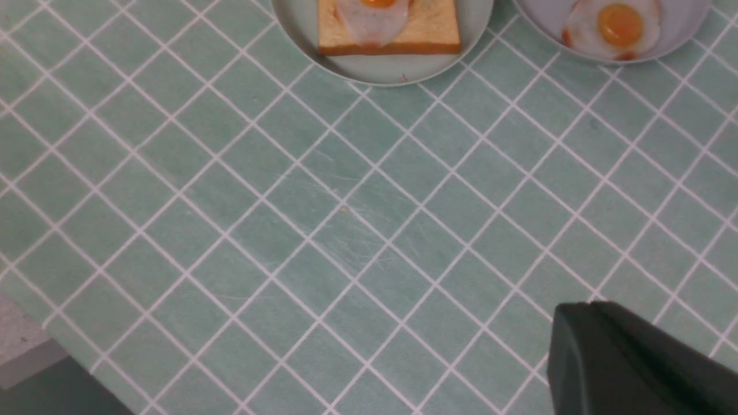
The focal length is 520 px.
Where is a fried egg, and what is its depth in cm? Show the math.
Pixel: (611, 30)
Edges: (563, 30), (660, 30)
Apparent size = 660 - 563 = 97 px
Real size ≈ 8.7 cm
Distance = focal length · real size / apparent size = 520 · 8.7 / 97 = 46.6 cm
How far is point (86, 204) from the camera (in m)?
0.407
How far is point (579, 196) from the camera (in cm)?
43.0
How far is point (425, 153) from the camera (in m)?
0.432
